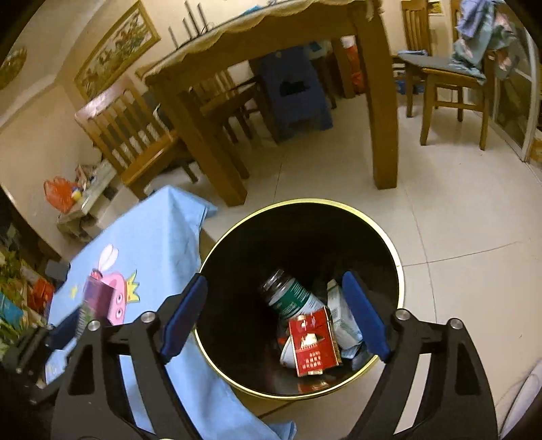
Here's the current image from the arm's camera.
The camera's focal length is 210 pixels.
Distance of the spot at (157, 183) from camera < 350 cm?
yes
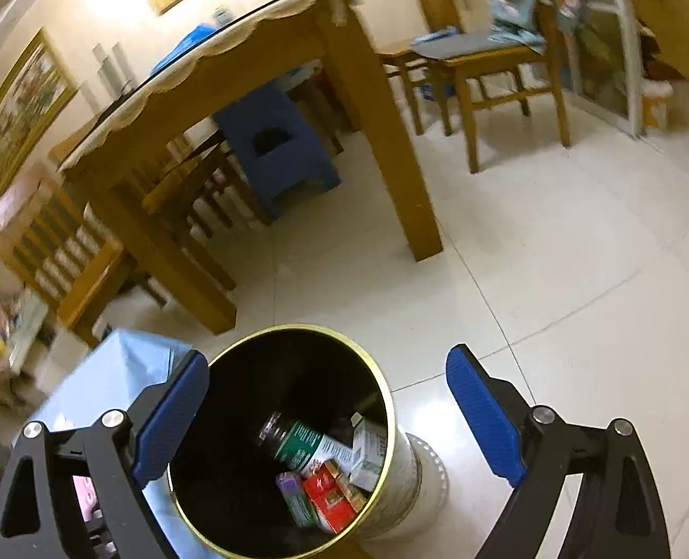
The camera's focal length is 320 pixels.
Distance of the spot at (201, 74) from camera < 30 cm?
no
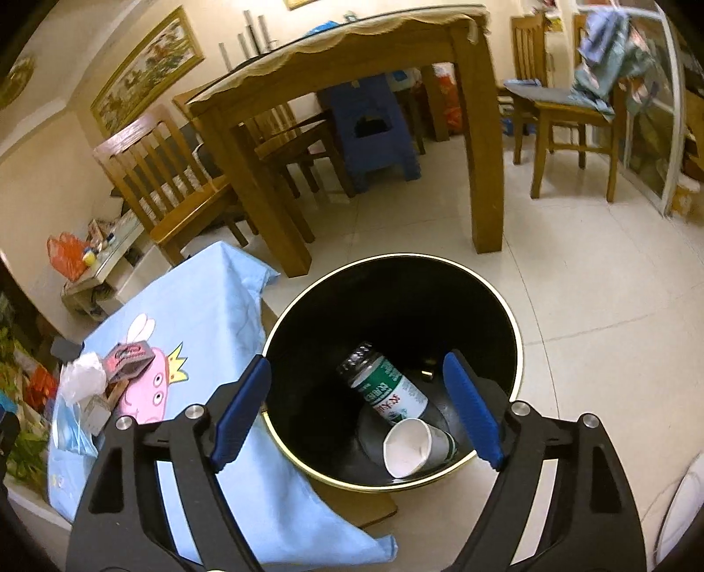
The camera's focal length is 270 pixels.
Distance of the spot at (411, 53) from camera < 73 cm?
yes
